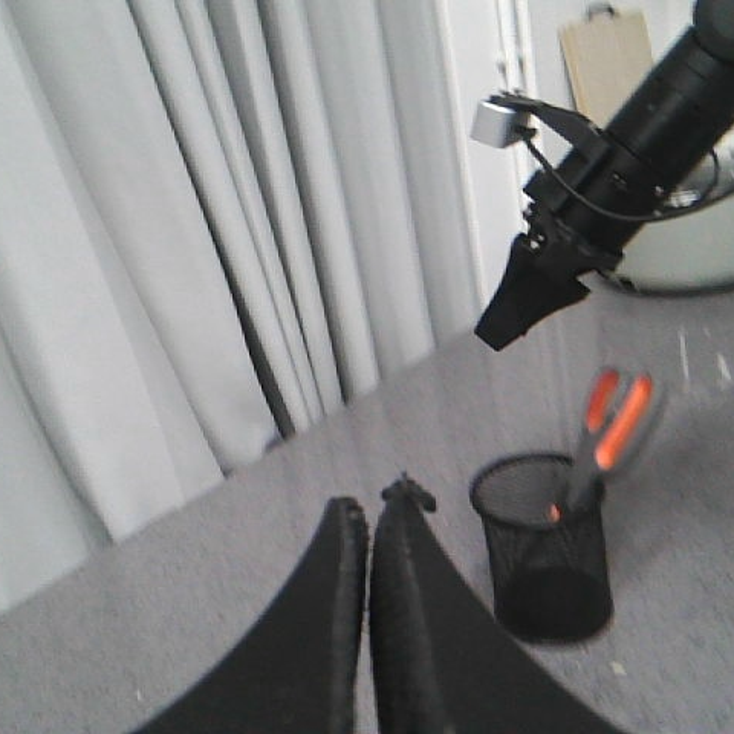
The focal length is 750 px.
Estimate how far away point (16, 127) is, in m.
0.611
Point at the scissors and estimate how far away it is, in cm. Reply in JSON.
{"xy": [623, 409], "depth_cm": 49.9}
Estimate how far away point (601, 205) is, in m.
0.434
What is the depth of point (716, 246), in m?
1.031
